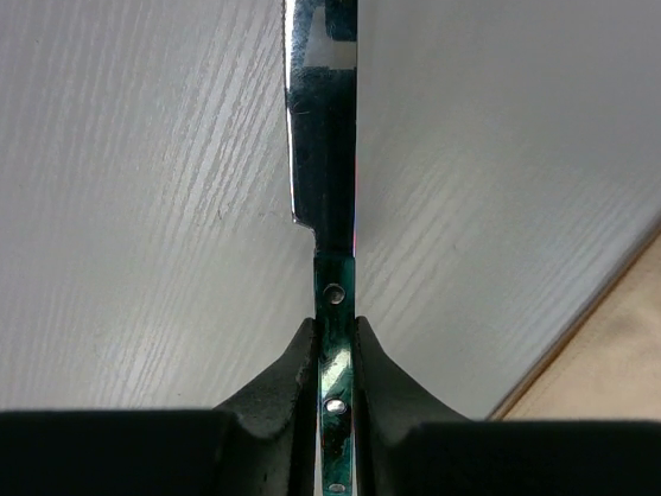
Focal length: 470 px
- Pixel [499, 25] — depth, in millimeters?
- I'd estimate 134 millimeters.
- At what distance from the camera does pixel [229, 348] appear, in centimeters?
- Approximately 18.5 centimeters.
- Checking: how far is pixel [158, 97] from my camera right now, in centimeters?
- Depth: 14.4 centimeters.
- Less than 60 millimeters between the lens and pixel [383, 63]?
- no
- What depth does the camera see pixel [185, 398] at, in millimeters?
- 197 millimeters.
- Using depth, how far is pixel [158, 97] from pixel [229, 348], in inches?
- approx 3.8 inches
